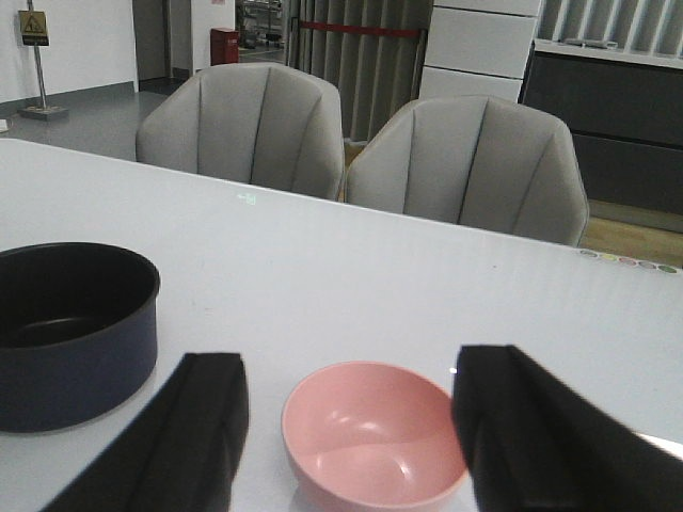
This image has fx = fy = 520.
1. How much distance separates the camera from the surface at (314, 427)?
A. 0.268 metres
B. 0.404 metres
B.
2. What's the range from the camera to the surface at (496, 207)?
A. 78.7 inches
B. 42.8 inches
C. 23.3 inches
B.
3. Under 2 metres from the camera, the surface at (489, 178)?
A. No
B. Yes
B.
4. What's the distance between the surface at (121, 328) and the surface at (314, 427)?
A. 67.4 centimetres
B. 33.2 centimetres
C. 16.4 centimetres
C.
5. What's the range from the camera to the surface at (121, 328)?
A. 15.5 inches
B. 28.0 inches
A.
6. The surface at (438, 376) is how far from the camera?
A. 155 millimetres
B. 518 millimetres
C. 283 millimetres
B.
